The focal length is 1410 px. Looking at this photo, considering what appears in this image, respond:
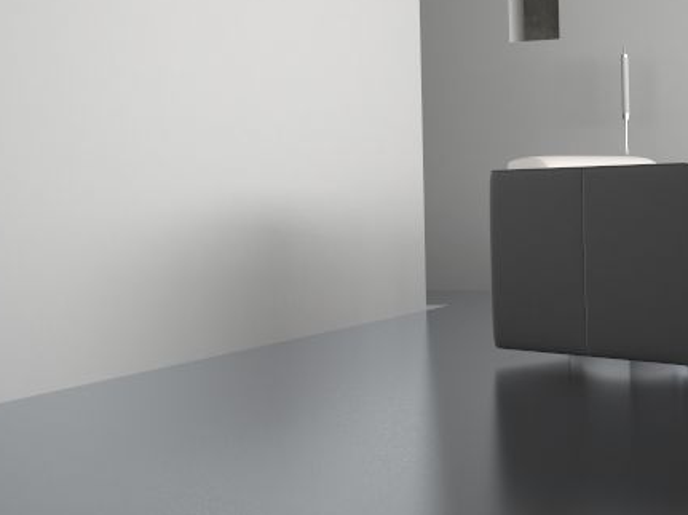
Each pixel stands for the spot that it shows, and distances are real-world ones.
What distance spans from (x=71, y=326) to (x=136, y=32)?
3.41 feet

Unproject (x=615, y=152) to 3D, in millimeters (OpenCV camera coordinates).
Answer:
(1570, -610, 8060)

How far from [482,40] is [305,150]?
2798 mm

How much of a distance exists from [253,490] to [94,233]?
6.32 ft

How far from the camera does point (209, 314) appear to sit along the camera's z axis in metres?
5.22

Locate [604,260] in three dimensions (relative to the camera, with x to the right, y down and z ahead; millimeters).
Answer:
(825, 9, 4444)

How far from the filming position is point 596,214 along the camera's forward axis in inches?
176

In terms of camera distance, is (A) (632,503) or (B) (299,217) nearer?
(A) (632,503)

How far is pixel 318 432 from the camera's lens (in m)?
3.49

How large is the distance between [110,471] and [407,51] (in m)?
4.18

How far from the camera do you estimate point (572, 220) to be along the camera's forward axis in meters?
4.54

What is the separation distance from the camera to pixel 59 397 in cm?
424

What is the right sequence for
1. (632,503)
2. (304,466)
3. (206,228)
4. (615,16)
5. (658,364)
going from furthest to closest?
(615,16)
(206,228)
(658,364)
(304,466)
(632,503)

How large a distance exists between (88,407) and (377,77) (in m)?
2.98

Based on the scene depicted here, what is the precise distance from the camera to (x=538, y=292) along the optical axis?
4665mm

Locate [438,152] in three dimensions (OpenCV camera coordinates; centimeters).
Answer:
(58, -64, 854)

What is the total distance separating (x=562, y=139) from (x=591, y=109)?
0.81 feet

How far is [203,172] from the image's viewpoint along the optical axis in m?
5.17

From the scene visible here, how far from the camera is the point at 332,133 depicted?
20.2 feet

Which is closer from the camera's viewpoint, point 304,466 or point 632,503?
point 632,503

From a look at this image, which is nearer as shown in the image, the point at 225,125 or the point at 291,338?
the point at 225,125

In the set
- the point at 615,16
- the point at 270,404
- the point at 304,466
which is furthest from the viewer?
the point at 615,16

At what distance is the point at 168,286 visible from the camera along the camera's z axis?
4.97 metres
